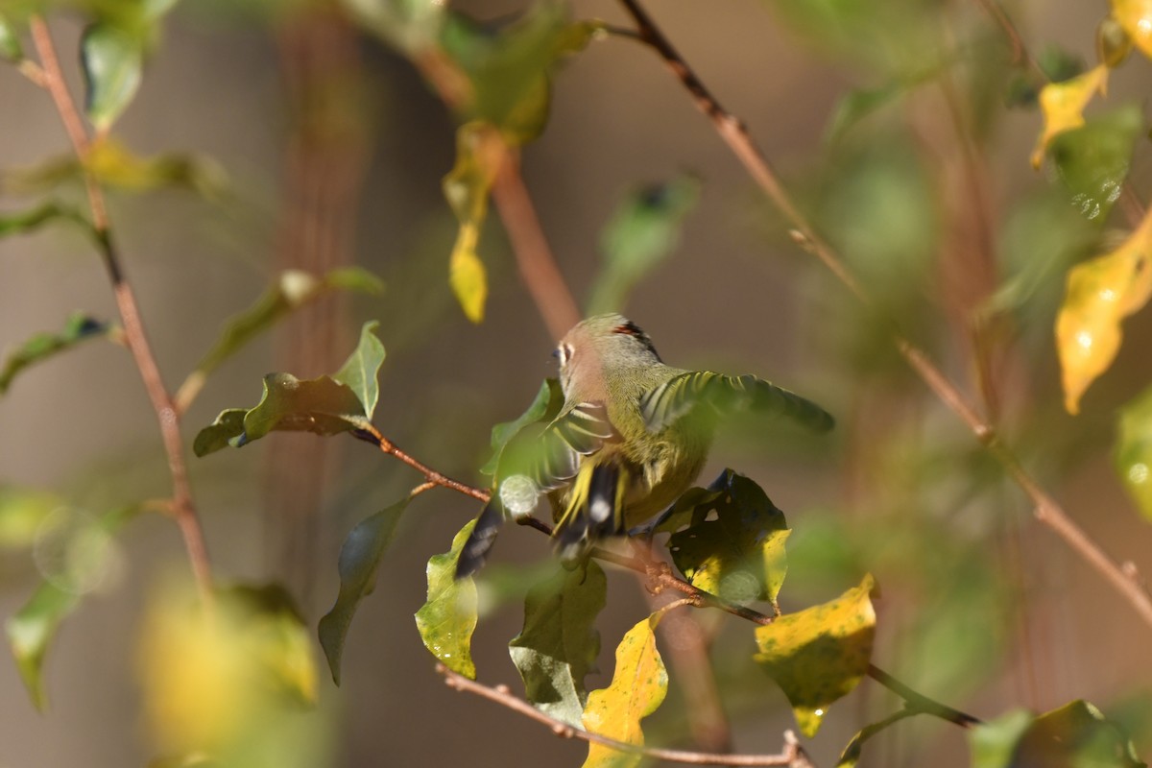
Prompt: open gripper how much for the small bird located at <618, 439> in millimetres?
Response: About 41 mm.

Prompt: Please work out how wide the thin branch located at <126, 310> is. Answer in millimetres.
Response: About 4 mm.

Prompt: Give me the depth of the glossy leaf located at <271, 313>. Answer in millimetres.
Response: About 419 mm.

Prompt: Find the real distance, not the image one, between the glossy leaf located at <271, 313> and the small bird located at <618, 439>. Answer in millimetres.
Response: About 95 mm.

